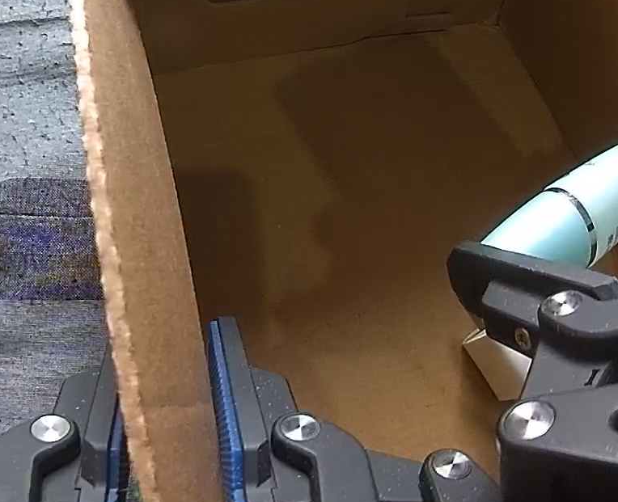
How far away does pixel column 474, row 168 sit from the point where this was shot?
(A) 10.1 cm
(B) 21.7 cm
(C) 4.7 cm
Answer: (B) 21.7 cm
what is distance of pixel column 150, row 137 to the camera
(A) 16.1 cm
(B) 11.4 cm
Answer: (B) 11.4 cm
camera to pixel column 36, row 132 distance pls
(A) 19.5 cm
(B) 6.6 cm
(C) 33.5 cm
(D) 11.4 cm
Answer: (A) 19.5 cm
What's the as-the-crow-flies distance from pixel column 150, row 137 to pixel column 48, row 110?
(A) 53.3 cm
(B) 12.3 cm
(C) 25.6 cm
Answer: (B) 12.3 cm
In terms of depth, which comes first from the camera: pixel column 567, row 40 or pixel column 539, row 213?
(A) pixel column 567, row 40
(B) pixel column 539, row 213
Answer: (B) pixel column 539, row 213
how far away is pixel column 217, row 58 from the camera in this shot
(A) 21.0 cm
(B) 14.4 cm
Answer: (A) 21.0 cm
